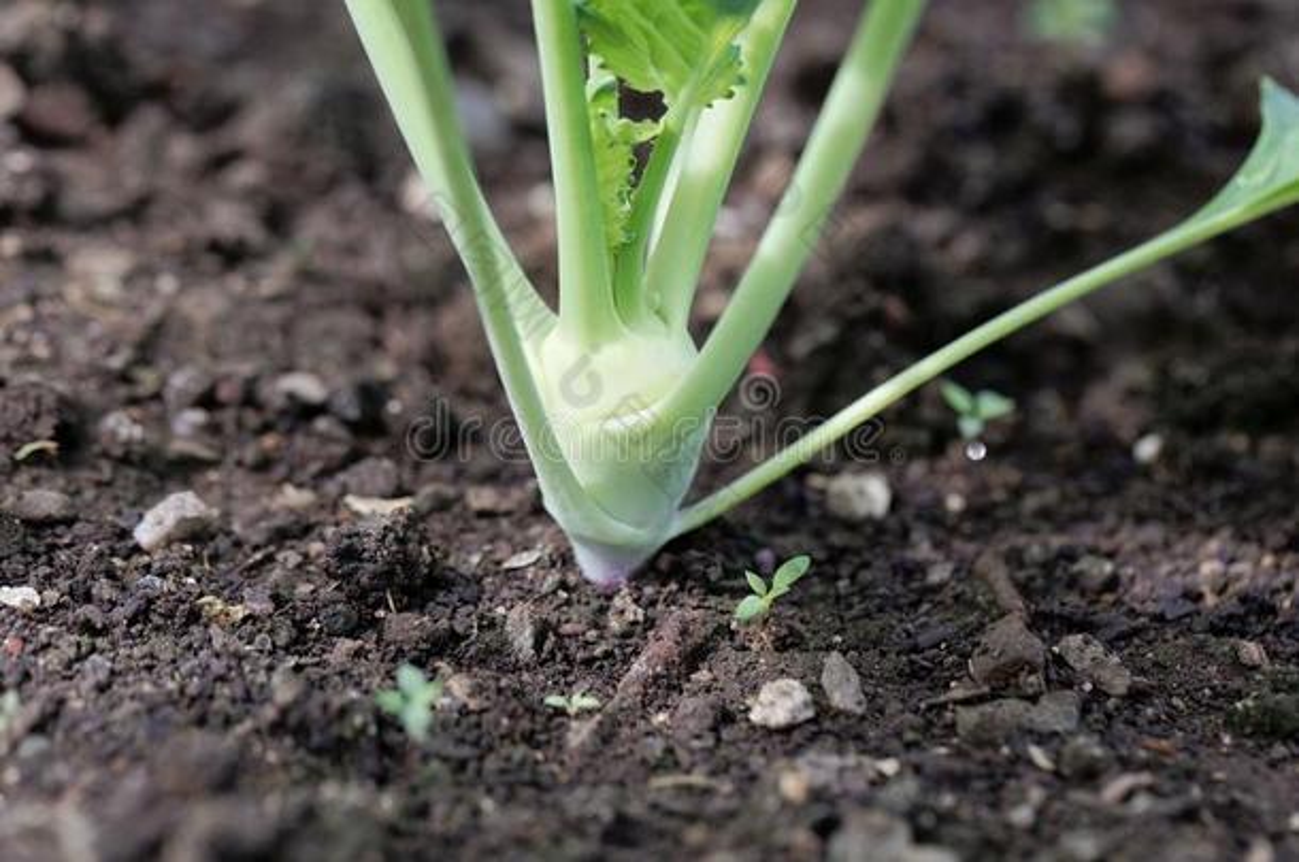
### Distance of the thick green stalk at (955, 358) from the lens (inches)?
~20.1 inches.

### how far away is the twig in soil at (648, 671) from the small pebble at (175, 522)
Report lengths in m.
~0.127 metres.

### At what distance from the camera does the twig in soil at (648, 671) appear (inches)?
~20.2 inches.

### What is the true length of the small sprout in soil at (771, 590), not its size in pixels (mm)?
~22 millimetres.

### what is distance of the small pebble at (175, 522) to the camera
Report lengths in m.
~0.550 metres.

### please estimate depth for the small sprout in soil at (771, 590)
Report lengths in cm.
~52.8 centimetres.

